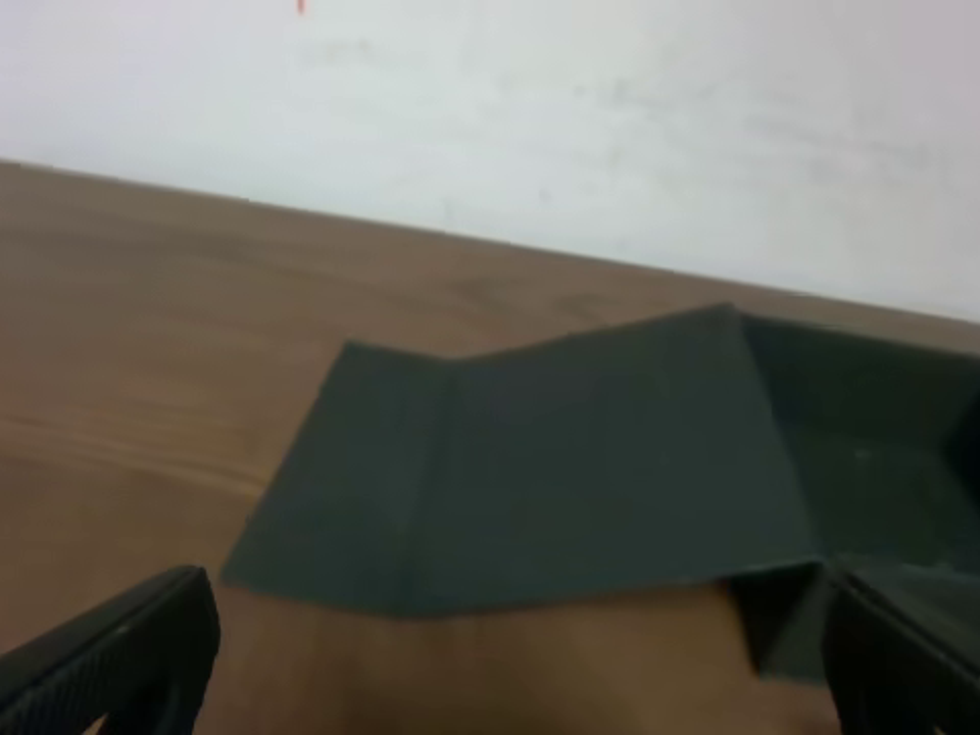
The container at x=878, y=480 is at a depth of 43 cm.
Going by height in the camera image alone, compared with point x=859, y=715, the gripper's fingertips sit higher.
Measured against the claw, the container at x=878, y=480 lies right.
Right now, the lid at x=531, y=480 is 26 cm from the gripper tips.
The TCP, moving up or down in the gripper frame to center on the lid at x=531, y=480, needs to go 14 cm down.
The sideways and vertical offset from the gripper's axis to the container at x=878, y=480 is 23 cm right and 18 cm down.
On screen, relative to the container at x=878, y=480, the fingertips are lower.
